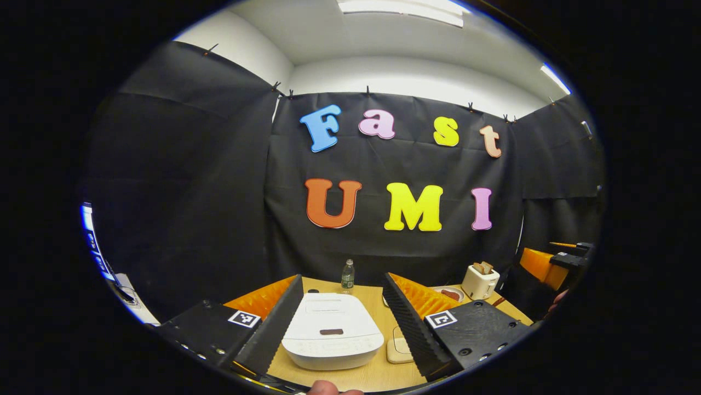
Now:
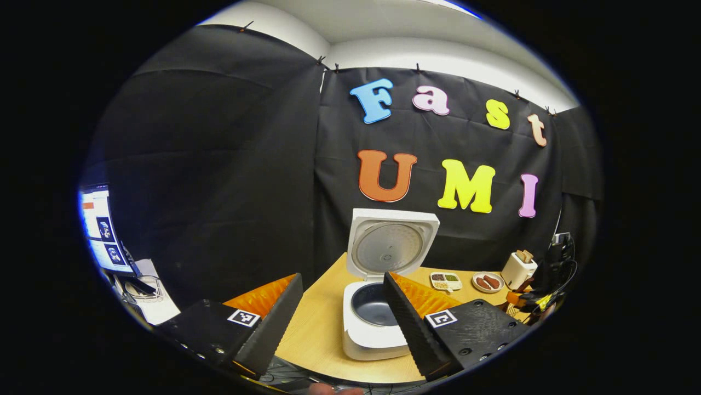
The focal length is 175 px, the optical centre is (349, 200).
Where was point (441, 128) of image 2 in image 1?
[385, 152]
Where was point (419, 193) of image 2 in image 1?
[365, 218]
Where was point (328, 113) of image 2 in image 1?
[279, 142]
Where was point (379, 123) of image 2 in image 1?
[326, 151]
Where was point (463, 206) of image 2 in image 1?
[411, 227]
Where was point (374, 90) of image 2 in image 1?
[323, 117]
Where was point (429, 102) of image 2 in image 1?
[375, 126]
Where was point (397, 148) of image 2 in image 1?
[342, 176]
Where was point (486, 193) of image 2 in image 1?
[434, 212]
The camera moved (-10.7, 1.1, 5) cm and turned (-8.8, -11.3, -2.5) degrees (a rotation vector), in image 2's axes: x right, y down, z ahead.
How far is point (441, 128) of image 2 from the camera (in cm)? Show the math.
Same point in image 1: (385, 152)
Lens distortion: too large to triangulate
Estimated depth ≈ 82.7 cm
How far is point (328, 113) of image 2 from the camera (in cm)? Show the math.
Same point in image 1: (279, 142)
Lens distortion: too large to triangulate
Estimated depth ≈ 96.7 cm
